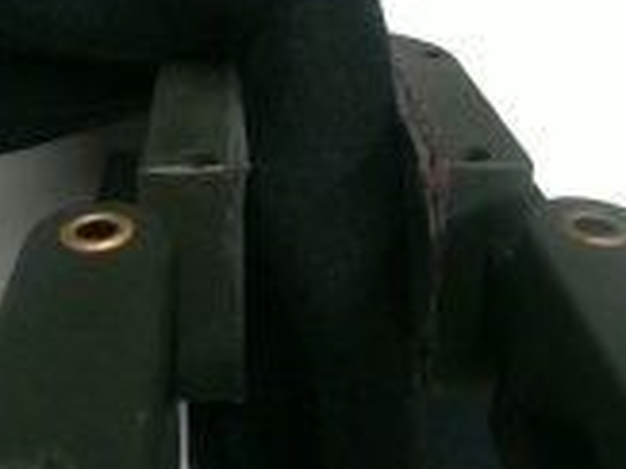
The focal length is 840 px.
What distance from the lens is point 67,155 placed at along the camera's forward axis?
216mm

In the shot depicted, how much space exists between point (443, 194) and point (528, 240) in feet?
0.03

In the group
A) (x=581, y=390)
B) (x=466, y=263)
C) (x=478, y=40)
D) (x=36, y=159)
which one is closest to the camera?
(x=581, y=390)

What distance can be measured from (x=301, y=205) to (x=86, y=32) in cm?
3.7

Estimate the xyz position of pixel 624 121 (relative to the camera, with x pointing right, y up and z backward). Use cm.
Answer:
(10.5, 3.9, -28.8)

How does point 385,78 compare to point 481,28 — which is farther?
point 481,28

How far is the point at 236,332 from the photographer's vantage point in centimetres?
8.5

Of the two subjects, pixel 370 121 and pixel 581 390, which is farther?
pixel 370 121

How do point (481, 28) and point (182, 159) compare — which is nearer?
point (182, 159)

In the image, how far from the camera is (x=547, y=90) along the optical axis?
0.28 meters

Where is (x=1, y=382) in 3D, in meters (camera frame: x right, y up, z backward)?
(-0.022, -0.011, -0.059)

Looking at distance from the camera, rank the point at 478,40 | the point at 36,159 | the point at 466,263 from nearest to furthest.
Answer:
the point at 466,263, the point at 36,159, the point at 478,40

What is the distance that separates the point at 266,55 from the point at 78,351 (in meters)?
0.04

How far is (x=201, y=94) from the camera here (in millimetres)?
96

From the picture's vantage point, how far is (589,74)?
0.29 metres

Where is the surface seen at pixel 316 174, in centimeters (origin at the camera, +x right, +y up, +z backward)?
(0.0, 0.6, -8.9)

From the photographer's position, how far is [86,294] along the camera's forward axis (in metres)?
0.07

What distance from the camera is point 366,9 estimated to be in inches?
3.72

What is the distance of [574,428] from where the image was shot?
7.1 cm

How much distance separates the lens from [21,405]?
0.06 meters

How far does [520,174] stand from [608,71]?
0.745 feet

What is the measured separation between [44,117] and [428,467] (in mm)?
75
